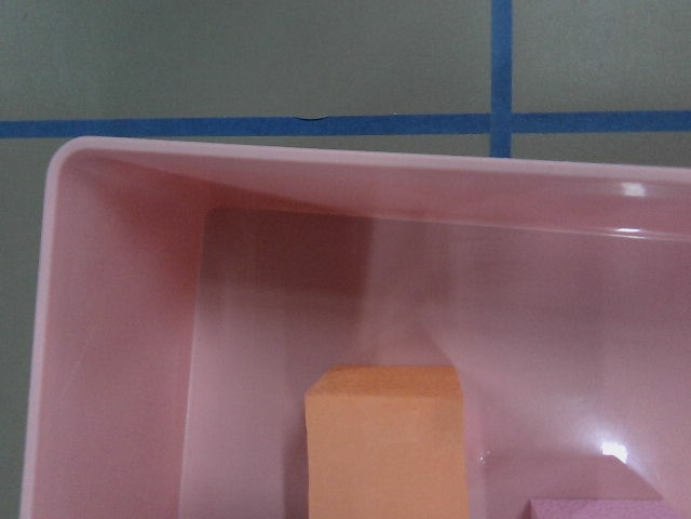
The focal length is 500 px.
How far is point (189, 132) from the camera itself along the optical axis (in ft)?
0.88

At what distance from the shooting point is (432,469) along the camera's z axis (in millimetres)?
183

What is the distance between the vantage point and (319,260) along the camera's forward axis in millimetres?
251

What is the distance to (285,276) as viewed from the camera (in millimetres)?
254

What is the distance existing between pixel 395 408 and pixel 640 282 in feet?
0.43

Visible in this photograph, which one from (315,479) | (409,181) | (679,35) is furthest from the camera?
(679,35)

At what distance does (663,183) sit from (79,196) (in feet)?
0.63

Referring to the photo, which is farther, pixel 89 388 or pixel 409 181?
pixel 89 388

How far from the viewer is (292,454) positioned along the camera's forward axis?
0.25 metres

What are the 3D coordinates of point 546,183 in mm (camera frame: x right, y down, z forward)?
(62, -23, 154)

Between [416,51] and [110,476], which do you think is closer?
[110,476]

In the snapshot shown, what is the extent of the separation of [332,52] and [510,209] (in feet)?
0.41

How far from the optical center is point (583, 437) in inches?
9.14

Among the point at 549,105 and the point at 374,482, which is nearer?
the point at 374,482

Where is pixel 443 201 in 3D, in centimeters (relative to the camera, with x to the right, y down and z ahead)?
(3.9, -2.3, 20.2)

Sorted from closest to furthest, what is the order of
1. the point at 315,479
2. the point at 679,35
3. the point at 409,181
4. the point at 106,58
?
the point at 409,181 < the point at 315,479 < the point at 679,35 < the point at 106,58

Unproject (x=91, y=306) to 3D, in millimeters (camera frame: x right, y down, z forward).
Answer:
(-98, 19, 191)

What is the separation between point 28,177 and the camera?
0.28 m

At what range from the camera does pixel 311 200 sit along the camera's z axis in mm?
229

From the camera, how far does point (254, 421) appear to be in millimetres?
256

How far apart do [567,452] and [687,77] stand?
18.3 cm

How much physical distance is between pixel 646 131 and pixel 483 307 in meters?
0.11
